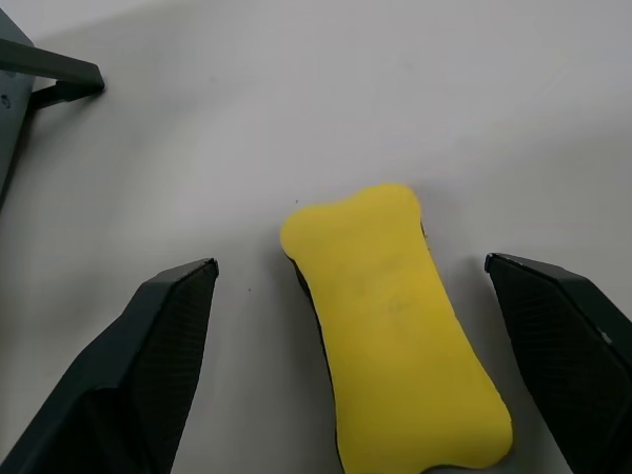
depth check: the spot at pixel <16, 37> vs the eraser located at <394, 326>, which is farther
spot at pixel <16, 37>

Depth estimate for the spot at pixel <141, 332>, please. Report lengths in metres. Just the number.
0.064

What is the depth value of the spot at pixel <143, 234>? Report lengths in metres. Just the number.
0.137

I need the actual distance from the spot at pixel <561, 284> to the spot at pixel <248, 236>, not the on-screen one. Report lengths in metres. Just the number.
0.084

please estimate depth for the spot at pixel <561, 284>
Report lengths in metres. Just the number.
0.076

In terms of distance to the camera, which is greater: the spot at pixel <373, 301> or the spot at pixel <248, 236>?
spot at pixel <248, 236>

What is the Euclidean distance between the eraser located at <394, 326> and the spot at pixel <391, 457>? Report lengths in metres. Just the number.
0.026

